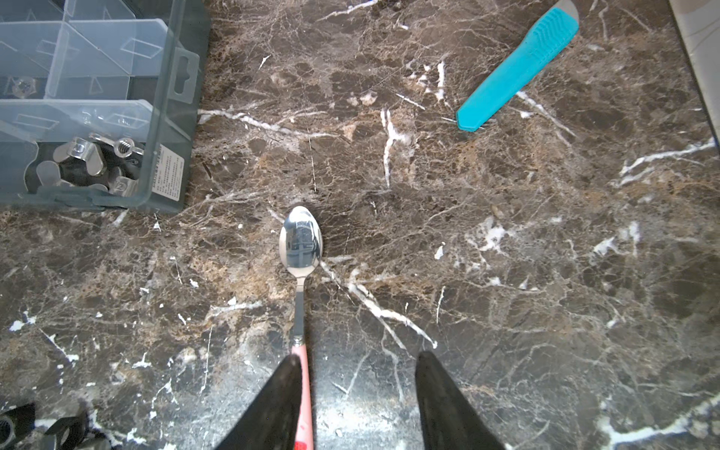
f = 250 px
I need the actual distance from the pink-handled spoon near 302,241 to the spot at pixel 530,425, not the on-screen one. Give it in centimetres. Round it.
It comes to 21 centimetres.
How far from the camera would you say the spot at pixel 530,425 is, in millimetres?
Around 186 millimetres.
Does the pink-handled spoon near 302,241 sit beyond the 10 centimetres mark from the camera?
Yes.
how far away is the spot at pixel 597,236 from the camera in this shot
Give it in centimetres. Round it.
Maybe 21 centimetres.
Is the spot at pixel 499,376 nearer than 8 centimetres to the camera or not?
No.
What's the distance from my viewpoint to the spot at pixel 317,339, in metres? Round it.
I'd say 0.20 metres.
